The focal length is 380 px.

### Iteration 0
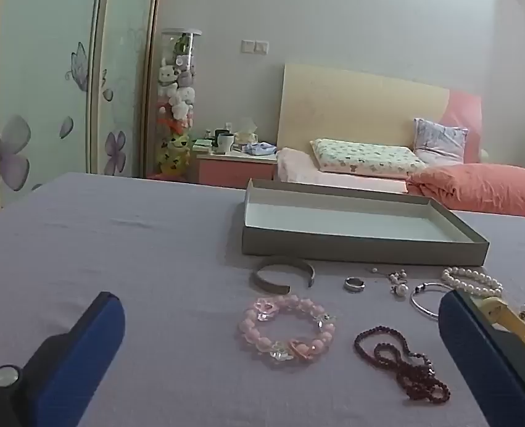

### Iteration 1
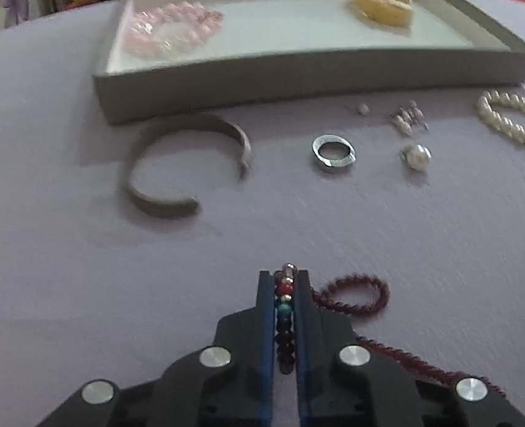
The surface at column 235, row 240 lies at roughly sixteen centimetres from the camera.
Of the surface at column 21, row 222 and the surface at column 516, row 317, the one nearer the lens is the surface at column 516, row 317.
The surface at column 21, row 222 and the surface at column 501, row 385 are twenty-three centimetres apart.
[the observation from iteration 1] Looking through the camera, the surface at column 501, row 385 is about twelve centimetres away.

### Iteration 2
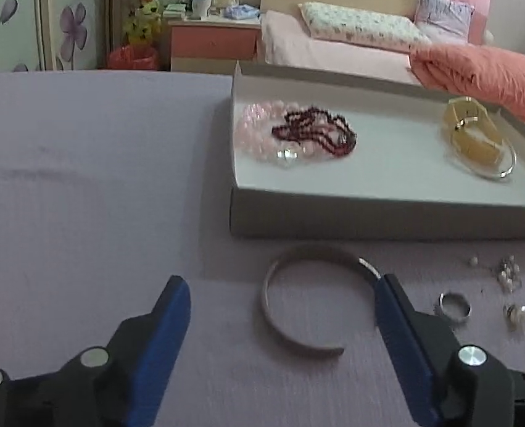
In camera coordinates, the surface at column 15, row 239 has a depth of nineteen centimetres.
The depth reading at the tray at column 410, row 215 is twenty-one centimetres.

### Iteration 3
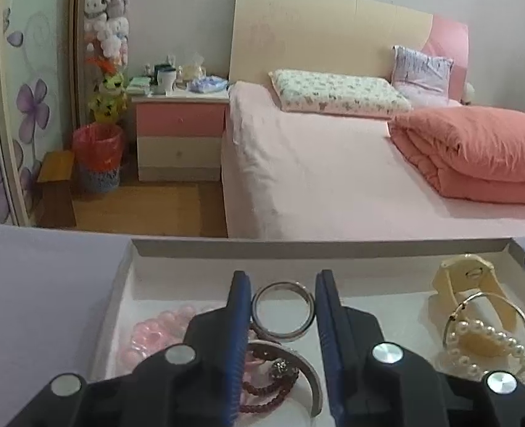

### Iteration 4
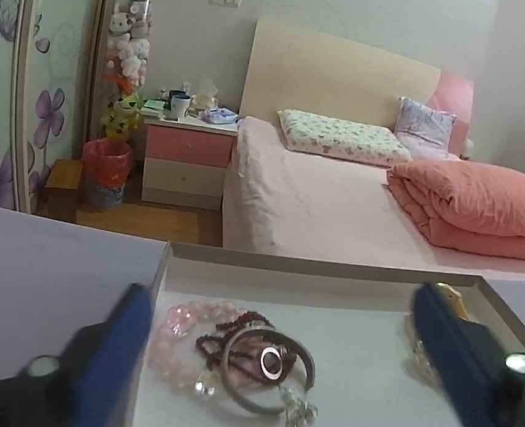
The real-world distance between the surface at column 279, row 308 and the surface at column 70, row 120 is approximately one hundred eighty-six centimetres.
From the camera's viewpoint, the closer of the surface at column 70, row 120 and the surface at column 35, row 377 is the surface at column 35, row 377.
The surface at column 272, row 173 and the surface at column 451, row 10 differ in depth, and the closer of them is the surface at column 272, row 173.
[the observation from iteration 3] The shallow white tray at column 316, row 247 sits twenty-seven centimetres from the camera.
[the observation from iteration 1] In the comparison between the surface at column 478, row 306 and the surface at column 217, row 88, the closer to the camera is the surface at column 478, row 306.
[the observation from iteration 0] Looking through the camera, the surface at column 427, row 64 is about two hundred thirty-three centimetres away.
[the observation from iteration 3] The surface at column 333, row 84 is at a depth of one hundred seventy-seven centimetres.
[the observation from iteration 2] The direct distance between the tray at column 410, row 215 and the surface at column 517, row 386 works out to fifteen centimetres.
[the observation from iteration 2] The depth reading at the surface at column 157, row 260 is twenty centimetres.
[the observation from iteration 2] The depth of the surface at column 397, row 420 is fourteen centimetres.
